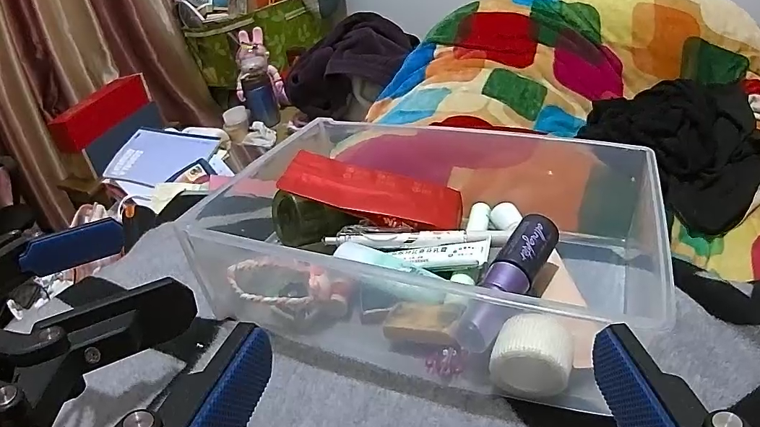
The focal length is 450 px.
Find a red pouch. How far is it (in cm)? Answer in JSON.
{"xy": [391, 200], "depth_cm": 30.1}
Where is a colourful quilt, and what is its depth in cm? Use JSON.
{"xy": [528, 58], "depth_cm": 74.9}
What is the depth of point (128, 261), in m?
0.319
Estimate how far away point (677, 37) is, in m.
0.688
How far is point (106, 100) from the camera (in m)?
0.906
